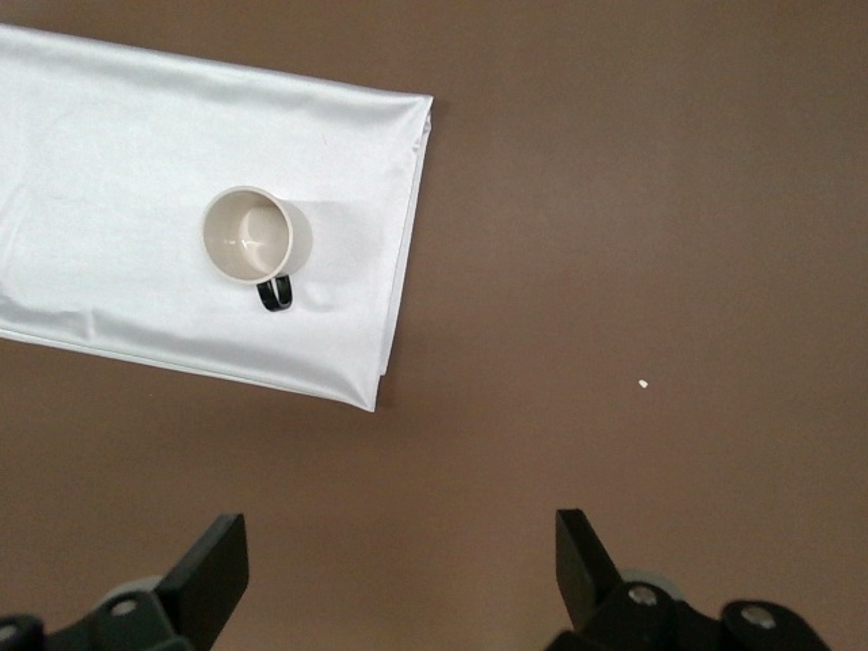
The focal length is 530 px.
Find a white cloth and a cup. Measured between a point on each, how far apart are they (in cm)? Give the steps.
White cloth: at (122, 139), depth ≈ 58.7 cm
Cup: at (258, 238), depth ≈ 59.2 cm
Offset across the image ≈ 19.0 cm
Depth offset = 59.2 − 58.7 = 0.5 cm
Total distance = √(offset across the image² + depth offset²) = √(19.0² + 0.5²) = 19.0 cm
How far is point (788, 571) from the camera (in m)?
0.598
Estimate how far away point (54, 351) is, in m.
0.624
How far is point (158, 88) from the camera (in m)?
0.578
